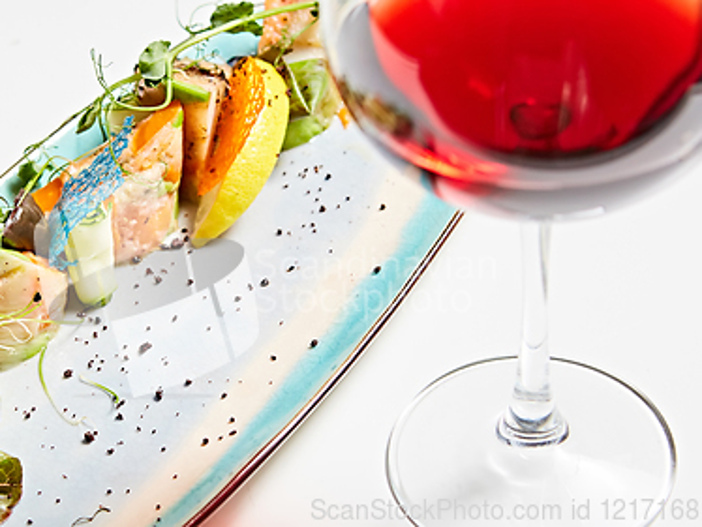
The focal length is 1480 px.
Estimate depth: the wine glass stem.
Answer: About 367 mm.
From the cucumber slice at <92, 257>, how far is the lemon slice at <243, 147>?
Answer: I get 58 mm.
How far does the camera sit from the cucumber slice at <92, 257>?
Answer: I'd say 441 mm.
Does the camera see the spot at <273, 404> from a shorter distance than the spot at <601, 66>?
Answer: No.
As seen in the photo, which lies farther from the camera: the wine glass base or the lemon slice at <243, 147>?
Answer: Farther: the lemon slice
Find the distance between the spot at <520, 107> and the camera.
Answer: 291 mm.
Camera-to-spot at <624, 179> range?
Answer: Looks like 294 mm.
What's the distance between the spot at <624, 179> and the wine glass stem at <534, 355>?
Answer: I get 84 mm.
